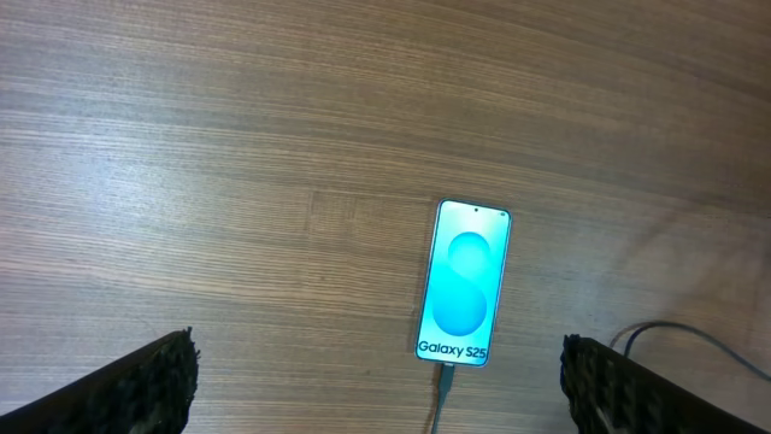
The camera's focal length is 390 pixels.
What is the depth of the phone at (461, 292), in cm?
35.3
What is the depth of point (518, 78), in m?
0.374
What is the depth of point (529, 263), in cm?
37.5
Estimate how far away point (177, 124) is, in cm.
32.3
